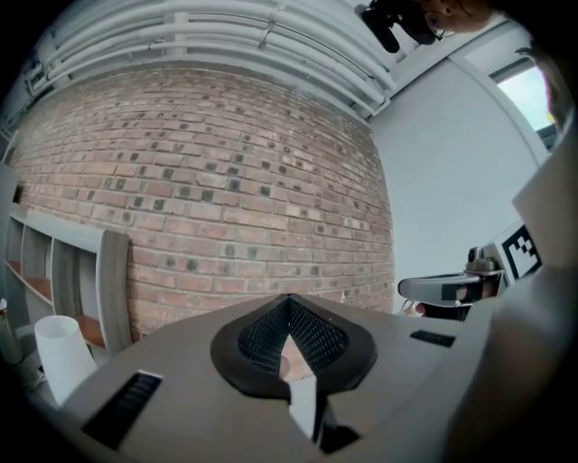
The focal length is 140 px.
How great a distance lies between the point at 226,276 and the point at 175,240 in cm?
19.9

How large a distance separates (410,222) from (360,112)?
1.176 metres

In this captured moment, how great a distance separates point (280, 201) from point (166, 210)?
0.406 m

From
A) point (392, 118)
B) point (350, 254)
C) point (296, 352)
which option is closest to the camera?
point (296, 352)

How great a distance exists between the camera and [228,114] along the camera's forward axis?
1.618ft

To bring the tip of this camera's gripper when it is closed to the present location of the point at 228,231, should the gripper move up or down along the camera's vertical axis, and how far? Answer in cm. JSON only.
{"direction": "up", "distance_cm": 4.5}

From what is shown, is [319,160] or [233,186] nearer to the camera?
[233,186]

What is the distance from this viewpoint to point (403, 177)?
82.9cm

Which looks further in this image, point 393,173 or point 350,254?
point 393,173

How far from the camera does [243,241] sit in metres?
0.446

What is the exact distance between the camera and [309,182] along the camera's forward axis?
0.602m

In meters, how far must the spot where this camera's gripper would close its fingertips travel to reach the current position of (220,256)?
0.374

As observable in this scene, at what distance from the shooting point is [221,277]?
400mm

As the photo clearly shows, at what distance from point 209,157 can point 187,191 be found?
0.155 meters

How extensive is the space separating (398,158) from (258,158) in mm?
1110

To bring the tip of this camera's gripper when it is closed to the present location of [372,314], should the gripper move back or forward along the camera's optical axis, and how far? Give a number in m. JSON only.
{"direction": "back", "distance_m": 0.046}

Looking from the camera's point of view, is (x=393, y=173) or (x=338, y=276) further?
(x=393, y=173)

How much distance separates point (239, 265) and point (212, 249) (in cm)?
10.2

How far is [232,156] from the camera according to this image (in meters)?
0.474

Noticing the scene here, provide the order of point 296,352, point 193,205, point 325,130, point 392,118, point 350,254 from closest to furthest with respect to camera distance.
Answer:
1. point 193,205
2. point 296,352
3. point 350,254
4. point 325,130
5. point 392,118

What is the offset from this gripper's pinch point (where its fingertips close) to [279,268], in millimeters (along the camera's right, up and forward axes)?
(-39, -86, 371)

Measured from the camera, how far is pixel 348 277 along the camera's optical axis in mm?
610

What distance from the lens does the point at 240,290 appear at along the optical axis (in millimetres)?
414

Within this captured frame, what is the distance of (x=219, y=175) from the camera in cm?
44.6

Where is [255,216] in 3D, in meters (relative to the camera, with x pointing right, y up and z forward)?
(-0.117, 0.046, 0.476)

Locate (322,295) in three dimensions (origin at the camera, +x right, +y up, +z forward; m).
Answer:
(0.147, -0.278, 0.536)

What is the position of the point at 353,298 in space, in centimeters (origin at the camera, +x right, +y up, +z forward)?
(32.9, -34.9, 60.5)
